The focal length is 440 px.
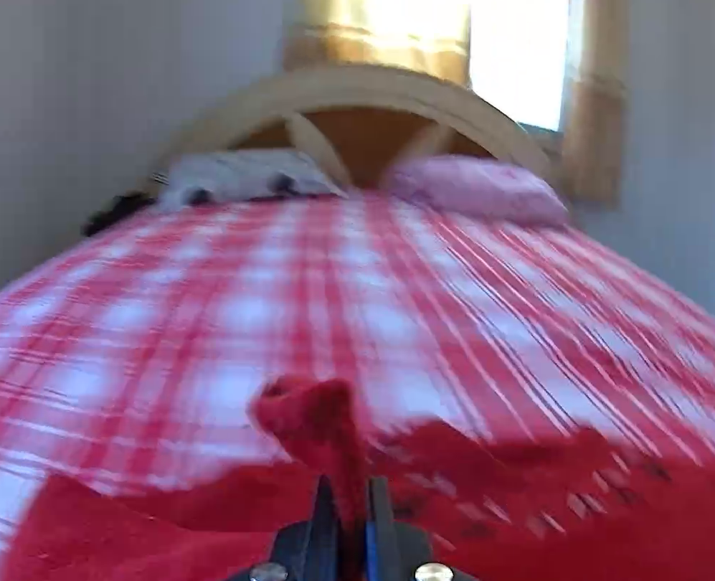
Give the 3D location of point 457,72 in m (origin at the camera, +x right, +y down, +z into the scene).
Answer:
(0.427, -0.975, 1.732)

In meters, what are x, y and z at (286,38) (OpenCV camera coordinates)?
(-0.290, -1.101, 1.650)

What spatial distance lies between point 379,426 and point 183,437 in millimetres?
162

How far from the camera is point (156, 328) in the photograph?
49.9 centimetres

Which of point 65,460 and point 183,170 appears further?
point 183,170

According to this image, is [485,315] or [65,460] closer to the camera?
[65,460]

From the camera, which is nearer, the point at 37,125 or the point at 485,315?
the point at 485,315

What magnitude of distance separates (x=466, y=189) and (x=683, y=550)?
1.317 meters

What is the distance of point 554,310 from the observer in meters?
0.653

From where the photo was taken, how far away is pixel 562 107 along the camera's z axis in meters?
1.807

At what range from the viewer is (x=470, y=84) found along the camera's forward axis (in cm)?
175.3

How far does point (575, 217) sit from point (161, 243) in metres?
1.767

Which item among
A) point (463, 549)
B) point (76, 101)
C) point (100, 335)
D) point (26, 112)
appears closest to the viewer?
point (463, 549)

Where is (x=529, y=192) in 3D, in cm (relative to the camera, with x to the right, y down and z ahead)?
(60.9, -37.2, 147.2)

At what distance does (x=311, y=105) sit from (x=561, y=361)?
158.1cm

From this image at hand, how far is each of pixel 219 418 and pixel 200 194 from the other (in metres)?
1.120

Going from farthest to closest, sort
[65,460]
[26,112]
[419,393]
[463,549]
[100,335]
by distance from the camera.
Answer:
[26,112] → [100,335] → [419,393] → [65,460] → [463,549]

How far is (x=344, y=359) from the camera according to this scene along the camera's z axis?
45.3 cm

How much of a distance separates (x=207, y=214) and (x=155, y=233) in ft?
0.703

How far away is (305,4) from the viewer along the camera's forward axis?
1591mm

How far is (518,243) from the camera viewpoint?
43.47 inches

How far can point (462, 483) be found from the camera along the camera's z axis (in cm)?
28.1

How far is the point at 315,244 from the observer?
0.902 m
